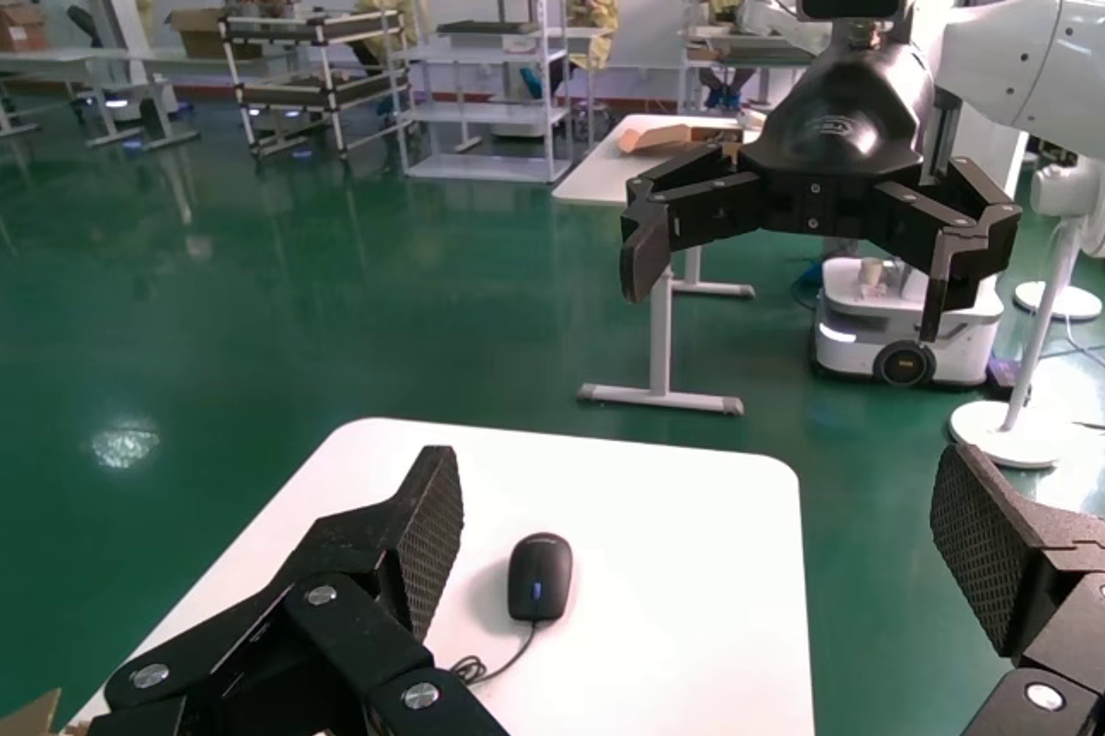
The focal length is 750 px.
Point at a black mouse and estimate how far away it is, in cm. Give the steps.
Location: (537, 579)
Opposite edges: (540, 534), (540, 621)
Apparent span = 621 - 534 = 87 px
Physical span ~ 8.4 cm
Distance from the camera = focal length * physical span / apparent span = 750 * 8.4 / 87 = 72.4 cm
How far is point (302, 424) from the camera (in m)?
2.541
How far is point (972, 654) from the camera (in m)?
1.813
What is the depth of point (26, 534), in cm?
205.4
